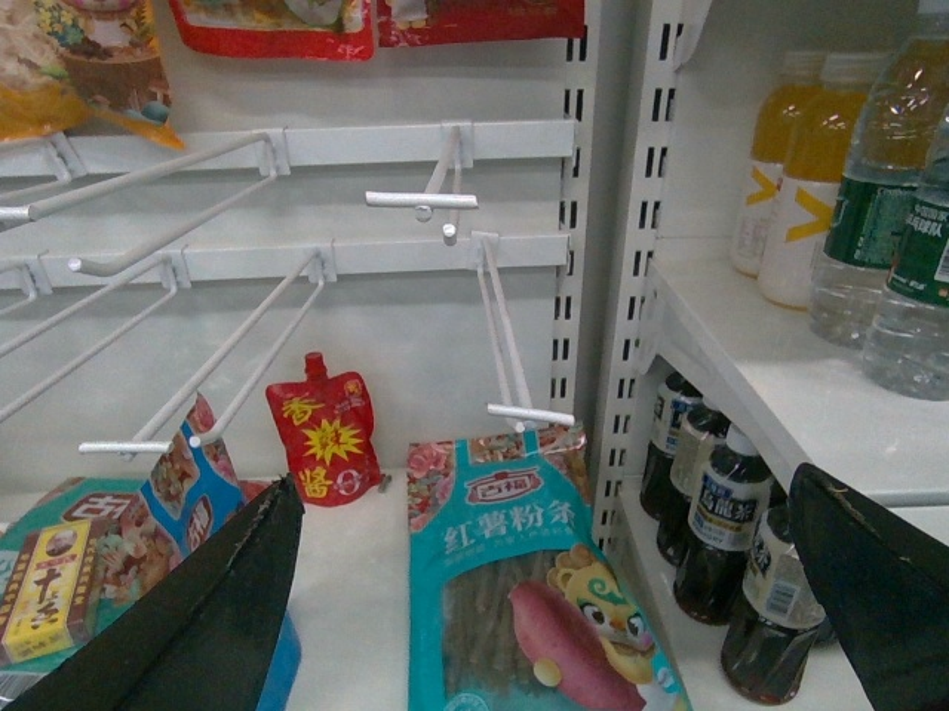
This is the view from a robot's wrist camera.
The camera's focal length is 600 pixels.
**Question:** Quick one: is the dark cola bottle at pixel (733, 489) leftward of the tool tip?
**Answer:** no

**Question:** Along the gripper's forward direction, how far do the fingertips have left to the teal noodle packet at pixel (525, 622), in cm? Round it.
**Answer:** 21 cm

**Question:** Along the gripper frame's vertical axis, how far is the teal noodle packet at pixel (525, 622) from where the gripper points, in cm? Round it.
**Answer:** down 32 cm

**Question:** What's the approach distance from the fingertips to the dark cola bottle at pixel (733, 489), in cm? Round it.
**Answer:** 29 cm

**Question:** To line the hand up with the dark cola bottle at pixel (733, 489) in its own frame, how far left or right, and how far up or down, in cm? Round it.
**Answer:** right 20 cm and down 26 cm

